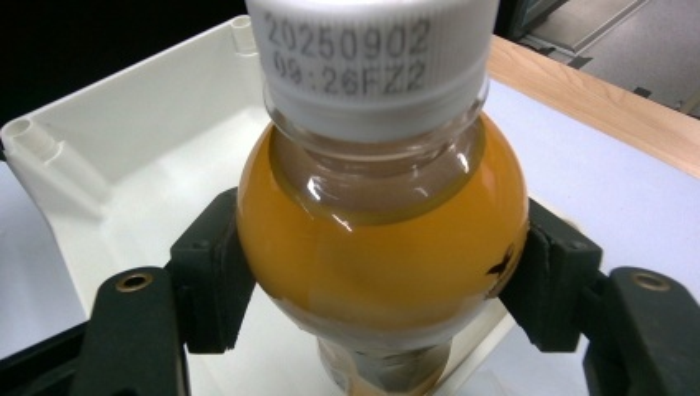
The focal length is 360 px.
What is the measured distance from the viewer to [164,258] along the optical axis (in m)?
0.260

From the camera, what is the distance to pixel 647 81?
1339 mm

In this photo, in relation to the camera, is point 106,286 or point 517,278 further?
point 517,278

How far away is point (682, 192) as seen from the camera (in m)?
0.254

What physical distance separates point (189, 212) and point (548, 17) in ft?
6.336

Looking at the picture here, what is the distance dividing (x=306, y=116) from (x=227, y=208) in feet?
0.140

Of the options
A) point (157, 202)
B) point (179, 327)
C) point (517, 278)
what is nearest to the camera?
point (179, 327)

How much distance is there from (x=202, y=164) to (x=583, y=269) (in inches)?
11.66

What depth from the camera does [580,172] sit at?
272mm

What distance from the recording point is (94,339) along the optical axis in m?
0.054

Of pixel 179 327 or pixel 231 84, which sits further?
pixel 231 84

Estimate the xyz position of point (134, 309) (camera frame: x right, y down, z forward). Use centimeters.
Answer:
(-3.6, 1.9, 6.0)

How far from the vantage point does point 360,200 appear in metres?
0.062

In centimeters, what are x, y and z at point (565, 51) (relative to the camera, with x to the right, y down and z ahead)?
(90.4, -60.9, 149.0)

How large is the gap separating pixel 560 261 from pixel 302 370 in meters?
0.174

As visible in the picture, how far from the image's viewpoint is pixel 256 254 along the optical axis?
7.4cm

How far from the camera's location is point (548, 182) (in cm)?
26.9
